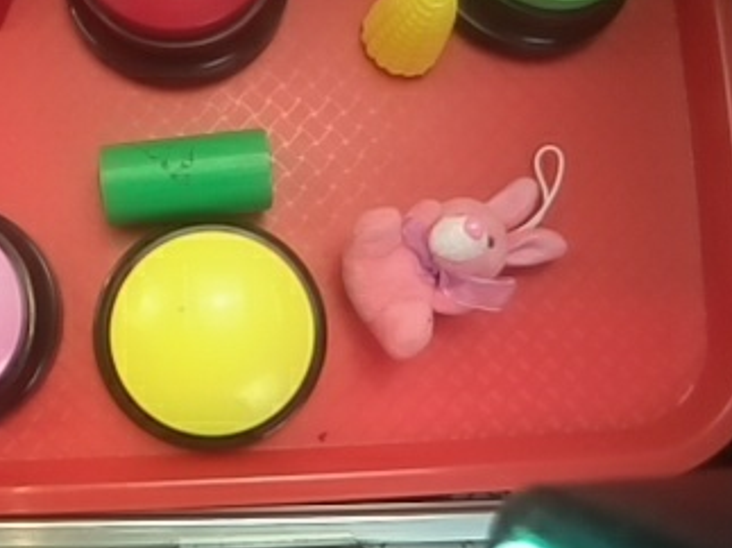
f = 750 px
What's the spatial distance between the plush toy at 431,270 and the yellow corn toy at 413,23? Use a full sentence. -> The distance from the plush toy at 431,270 to the yellow corn toy at 413,23 is 9.2 centimetres.
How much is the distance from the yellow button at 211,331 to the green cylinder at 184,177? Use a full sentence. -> The straight-line distance between the yellow button at 211,331 and the green cylinder at 184,177 is 5.9 centimetres.
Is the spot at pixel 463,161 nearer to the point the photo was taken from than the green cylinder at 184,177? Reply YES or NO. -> NO.
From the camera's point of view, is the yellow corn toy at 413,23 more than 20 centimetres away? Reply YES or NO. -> YES.
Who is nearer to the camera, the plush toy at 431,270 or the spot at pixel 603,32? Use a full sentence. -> Between the plush toy at 431,270 and the spot at pixel 603,32, the one more in the foreground is the plush toy at 431,270.
